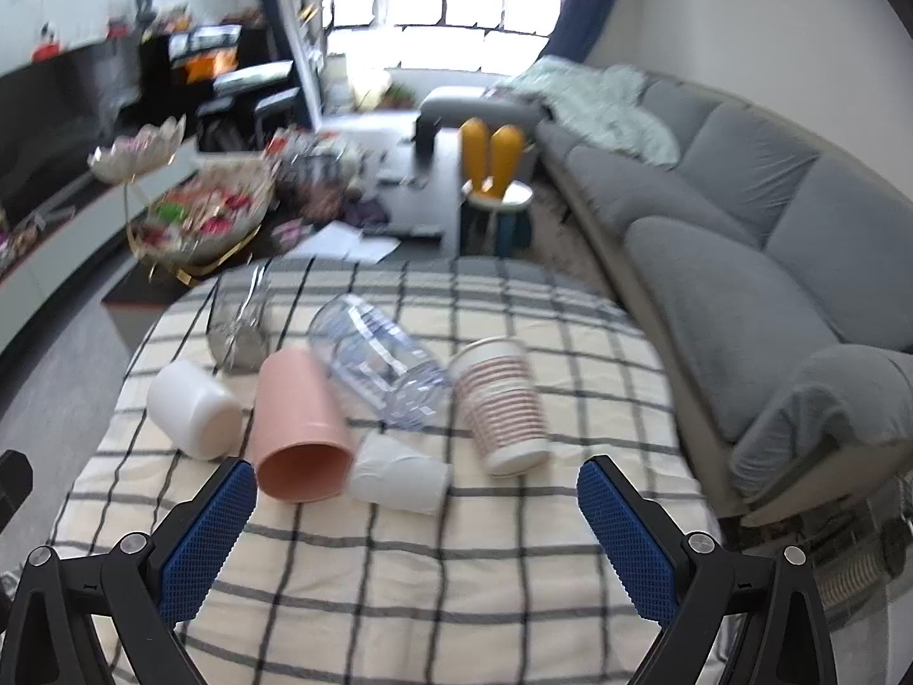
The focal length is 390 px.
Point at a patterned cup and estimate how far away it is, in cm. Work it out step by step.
Pixel: (493, 380)
Opposite edges: (465, 418), (537, 393)
Size in the image = sqrt((537 - 465)^2 + (418 - 393)^2) = 76 px
Physical size ≈ 5.8 cm
Depth = focal length * physical size / size in the image = 390 * 5.8 / 76 = 29.8 cm
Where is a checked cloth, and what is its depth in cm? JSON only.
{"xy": [345, 618], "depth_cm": 21.1}
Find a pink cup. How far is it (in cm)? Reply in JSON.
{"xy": [317, 440], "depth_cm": 23.5}
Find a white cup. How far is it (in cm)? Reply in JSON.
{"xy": [190, 406], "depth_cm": 26.2}
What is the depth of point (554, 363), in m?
0.382
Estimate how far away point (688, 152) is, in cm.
134.3
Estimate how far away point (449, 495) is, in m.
0.284
